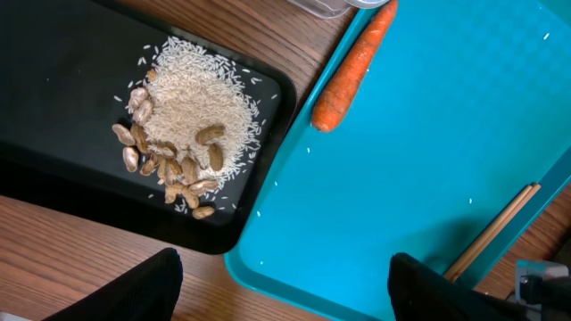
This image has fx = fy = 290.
[request] If the gripper is at the image centre, which way, right or left, must it move in the image to get away from the teal plastic serving tray seen at x=393, y=185?
[reply] left
[request] Would moving the gripper left in the camera's view bring it closer to the orange carrot seen at x=340, y=92?
[reply] no
[request] Which half of the frame is the worse place to drop a tool that must not touch the part of the black tray seen at x=72, y=50, left or right?
[reply] left
